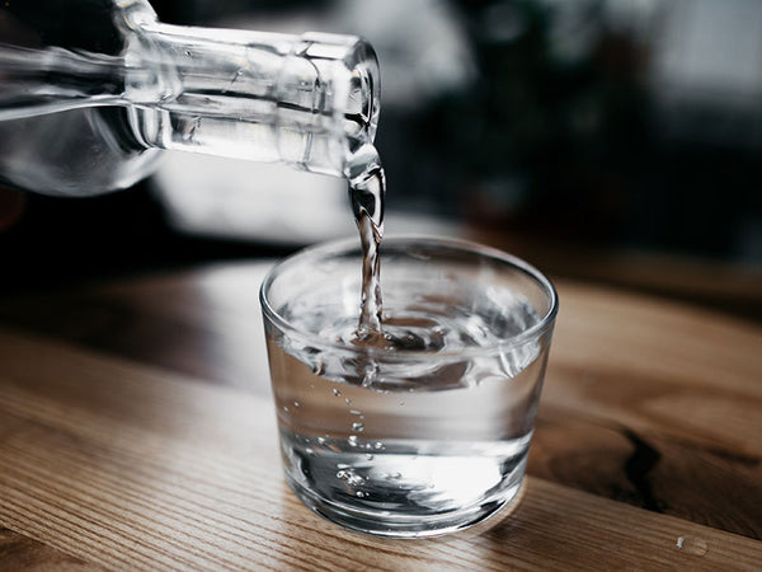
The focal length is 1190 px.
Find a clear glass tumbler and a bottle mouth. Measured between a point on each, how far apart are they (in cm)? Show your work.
Clear glass tumbler: at (410, 385), depth ≈ 31.4 cm
Bottle mouth: at (346, 84), depth ≈ 31.3 cm
Offset across the image ≈ 8.1 cm
Depth offset = 31.4 - 31.3 = 0.1 cm
Straight-line distance = √(offset across the image² + depth offset²) = √(8.1² + 0.1²) = 8.1 cm
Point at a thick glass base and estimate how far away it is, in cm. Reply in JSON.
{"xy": [403, 520], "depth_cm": 33.4}
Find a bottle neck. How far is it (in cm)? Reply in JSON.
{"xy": [252, 94], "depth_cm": 31.7}
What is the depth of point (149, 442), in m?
0.381
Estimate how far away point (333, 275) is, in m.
0.385
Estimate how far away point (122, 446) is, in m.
0.378
